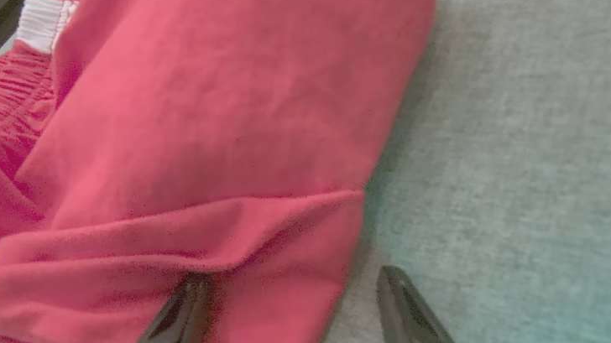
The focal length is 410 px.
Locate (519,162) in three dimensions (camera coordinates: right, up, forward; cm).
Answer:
(4.7, 0.2, 9.5)

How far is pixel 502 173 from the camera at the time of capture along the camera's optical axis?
9.5 cm

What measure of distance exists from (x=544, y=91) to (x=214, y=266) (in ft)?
0.284

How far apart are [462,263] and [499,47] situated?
0.062m

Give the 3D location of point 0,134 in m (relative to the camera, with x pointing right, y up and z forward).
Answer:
(-0.088, 0.011, 0.119)

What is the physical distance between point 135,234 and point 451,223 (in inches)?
2.73

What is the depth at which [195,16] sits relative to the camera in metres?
0.093

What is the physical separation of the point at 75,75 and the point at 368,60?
88 millimetres

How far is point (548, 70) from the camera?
0.106 meters

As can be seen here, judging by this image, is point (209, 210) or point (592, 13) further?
point (592, 13)

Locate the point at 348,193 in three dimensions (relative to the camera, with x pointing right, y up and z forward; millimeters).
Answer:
(9, -5, 90)

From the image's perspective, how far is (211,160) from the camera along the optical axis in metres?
0.087

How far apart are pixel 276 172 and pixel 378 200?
0.030 metres

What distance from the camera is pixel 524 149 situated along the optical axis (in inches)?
3.80

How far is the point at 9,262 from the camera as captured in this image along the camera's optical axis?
8.9 centimetres

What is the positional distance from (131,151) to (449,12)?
0.100m

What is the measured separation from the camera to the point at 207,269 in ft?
0.283

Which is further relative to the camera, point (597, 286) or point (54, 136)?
point (54, 136)

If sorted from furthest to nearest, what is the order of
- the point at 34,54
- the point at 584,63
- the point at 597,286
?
1. the point at 34,54
2. the point at 584,63
3. the point at 597,286

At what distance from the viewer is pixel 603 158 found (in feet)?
0.288

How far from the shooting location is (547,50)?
110 millimetres

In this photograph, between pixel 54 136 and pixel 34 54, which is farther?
pixel 34 54

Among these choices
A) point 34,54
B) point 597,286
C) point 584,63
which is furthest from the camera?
point 34,54
